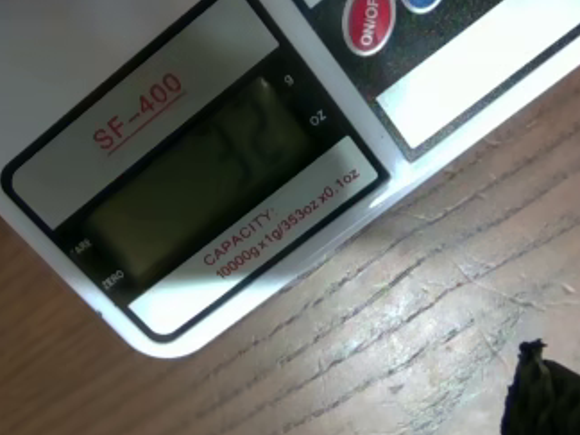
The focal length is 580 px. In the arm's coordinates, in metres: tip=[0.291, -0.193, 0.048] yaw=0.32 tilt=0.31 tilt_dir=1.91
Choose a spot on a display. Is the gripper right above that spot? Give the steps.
Display: at (247, 147)
Spot straight below the gripper: (238, 301)
Offset right in the picture ≈ 0.002 m
Offset up in the picture ≈ 0.037 m
Picture right, in the arm's axes = (cos(yaw), sin(yaw)) = (cos(0.32), sin(0.32)) = (0.949, 0.315)
Picture up, in the arm's axes = (-sin(yaw), cos(yaw)) = (-0.315, 0.949)
Move = offset right × picture right + offset up × picture up = 0.002 × (0.949, 0.315) + 0.037 × (-0.315, 0.949) = (-0.010, 0.036) m
Goal = tip + move = (0.291, -0.193) + (-0.010, 0.036) = (0.281, -0.157) m
Length of the move = √((-0.010)² + 0.036²) = 0.037 m
Lined up (within 0.02 m)? 0.037 ≥ 0.02, so no
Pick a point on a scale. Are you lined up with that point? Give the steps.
Scale: at (188, 99)
Spot straight below the gripper: (238, 301)
Offset right in the picture ≈ -0.011 m
Offset up in the picture ≈ 0.048 m
Picture right, in the arm's axes = (cos(yaw), sin(yaw)) = (cos(0.32), sin(0.32)) = (0.949, 0.315)
Picture up, in the arm's axes = (-sin(yaw), cos(yaw)) = (-0.315, 0.949)
Move = offset right × picture right + offset up × picture up = -0.011 × (0.949, 0.315) + 0.048 × (-0.315, 0.949) = (-0.026, 0.042) m
Goal = tip + move = (0.291, -0.193) + (-0.026, 0.042) = (0.265, -0.151) m
Length of the move = √((-0.026)² + 0.042²) = 0.049 m
Lined up (within 0.02 m)? 0.049 ≥ 0.02, so no
